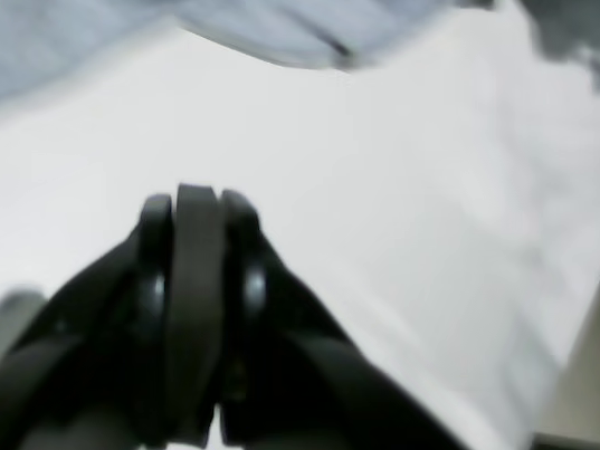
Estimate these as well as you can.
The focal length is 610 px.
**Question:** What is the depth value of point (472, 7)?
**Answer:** I'd say 45.7 cm.

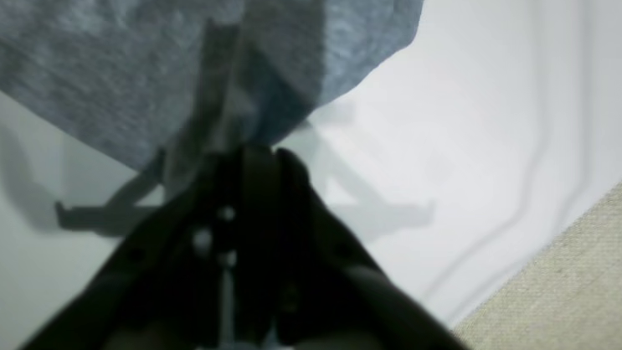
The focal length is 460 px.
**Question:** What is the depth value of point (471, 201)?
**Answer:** I'd say 26.7 cm.

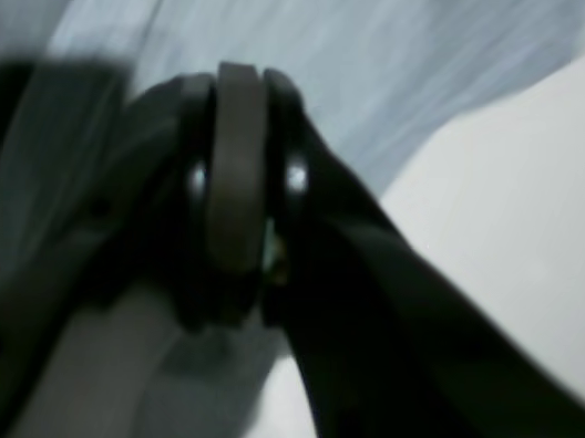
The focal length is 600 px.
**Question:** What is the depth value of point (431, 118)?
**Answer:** I'd say 20.2 cm.

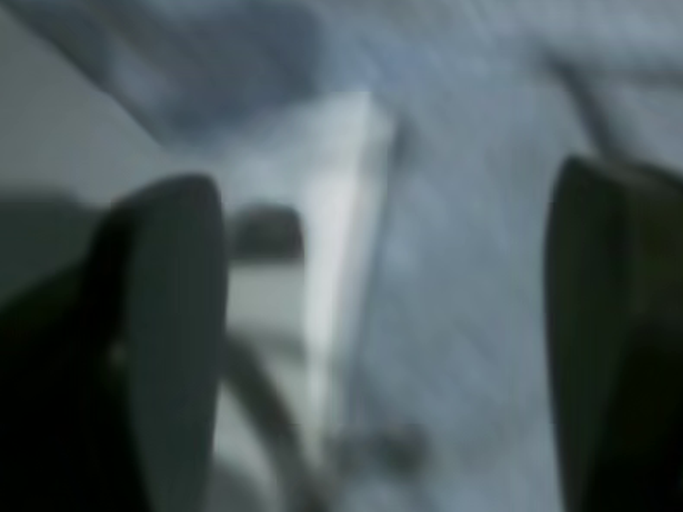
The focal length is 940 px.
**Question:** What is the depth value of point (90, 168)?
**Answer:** I'd say 26.8 cm.

